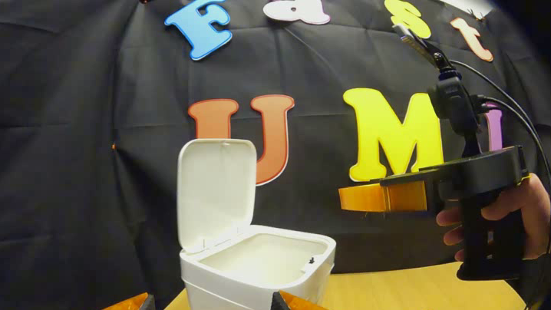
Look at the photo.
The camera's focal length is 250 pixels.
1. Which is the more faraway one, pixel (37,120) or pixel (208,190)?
pixel (37,120)
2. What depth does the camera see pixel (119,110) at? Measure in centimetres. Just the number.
68.1
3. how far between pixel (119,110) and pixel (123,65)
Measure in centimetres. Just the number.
19.5
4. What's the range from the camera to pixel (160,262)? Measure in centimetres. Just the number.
68.7
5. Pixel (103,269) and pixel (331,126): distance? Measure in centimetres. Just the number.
85.9
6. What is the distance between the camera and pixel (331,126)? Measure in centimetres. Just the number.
66.9
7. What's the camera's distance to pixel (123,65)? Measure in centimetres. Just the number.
69.1
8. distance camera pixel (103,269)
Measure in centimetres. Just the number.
55.2
